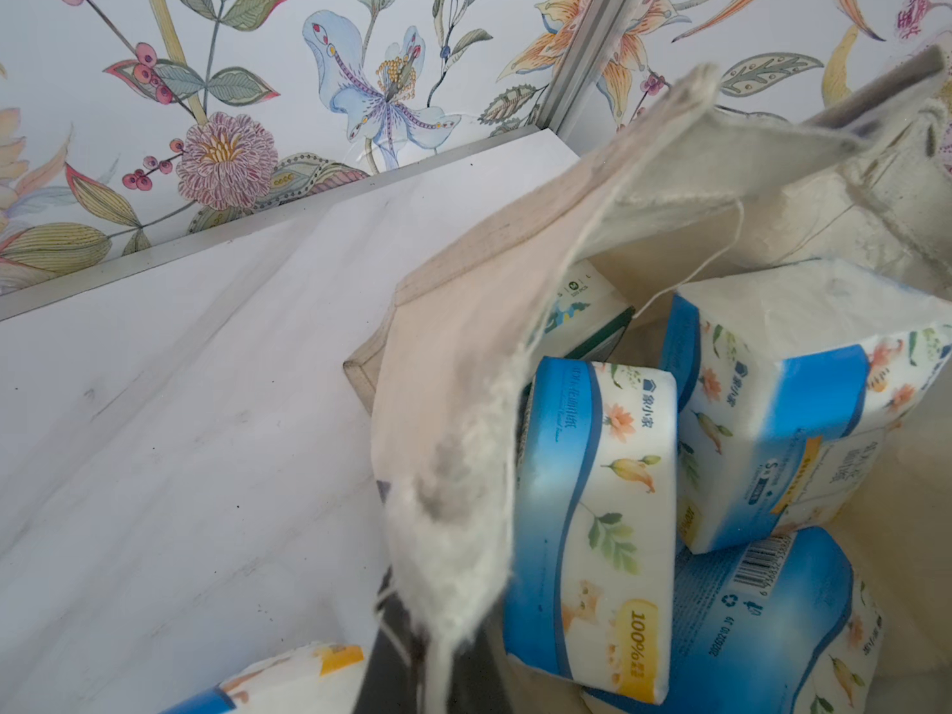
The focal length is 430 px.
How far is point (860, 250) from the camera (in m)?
0.19
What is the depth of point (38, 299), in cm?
31.5
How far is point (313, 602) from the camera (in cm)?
26.5
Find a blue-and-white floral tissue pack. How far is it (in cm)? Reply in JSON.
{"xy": [807, 351], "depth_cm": 18.4}
